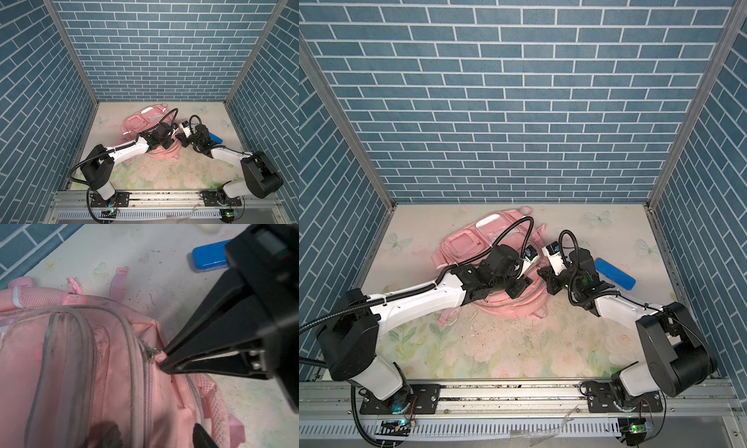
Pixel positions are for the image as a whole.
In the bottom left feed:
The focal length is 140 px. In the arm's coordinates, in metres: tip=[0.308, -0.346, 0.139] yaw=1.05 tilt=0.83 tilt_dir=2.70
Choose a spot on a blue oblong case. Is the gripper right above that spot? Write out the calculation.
Blue oblong case: pixel (208, 259)
Going straight down, the gripper lands at: (155, 428)
Offset right in the picture ≈ 0.102 m
Offset up in the picture ≈ 0.272 m
Picture right, in the arm's axes = (cos(yaw), sin(yaw)) = (cos(1.05), sin(1.05)) = (0.498, 0.867)
Picture up, in the arm's axes = (-sin(yaw), cos(yaw)) = (-0.867, 0.498)
Move = offset right × picture right + offset up × picture up = 0.102 × (0.498, 0.867) + 0.272 × (-0.867, 0.498) = (-0.185, 0.224) m
Target = tip + move = (0.308, -0.346) + (-0.185, 0.224) = (0.123, -0.122) m
Distance to move = √((-0.185)² + 0.224²) = 0.291 m
Lined up (within 0.02 m)? 0.291 ≥ 0.02, so no
